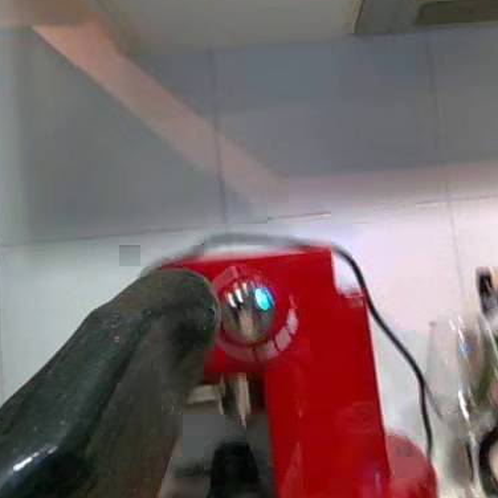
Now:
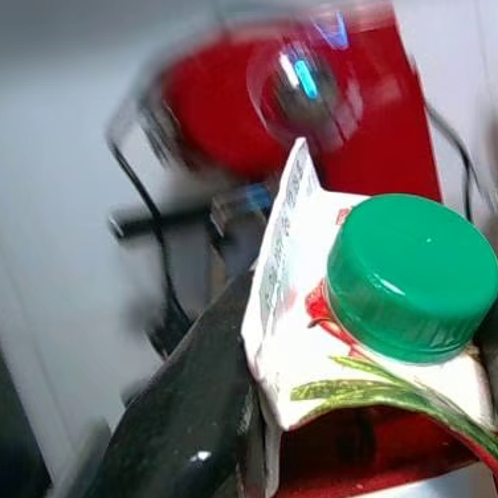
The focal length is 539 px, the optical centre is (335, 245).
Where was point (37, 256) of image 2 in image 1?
hidden
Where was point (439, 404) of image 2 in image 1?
out of view
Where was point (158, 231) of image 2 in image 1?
hidden
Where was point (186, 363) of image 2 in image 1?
on the gripper
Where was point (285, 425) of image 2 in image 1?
out of view
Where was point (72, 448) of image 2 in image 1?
out of view
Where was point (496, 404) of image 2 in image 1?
out of view
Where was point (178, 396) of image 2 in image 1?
on the gripper
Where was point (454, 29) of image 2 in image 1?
[431, 251]
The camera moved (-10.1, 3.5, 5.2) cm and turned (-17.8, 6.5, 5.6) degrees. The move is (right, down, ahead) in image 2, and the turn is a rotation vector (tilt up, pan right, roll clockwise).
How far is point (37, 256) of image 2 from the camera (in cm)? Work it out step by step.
Match in image 1: hidden, so can't triangulate
Depth ~ 57.3 cm
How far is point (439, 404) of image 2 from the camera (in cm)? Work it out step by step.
Match in image 1: out of view, so can't triangulate
Depth ~ 7.5 cm
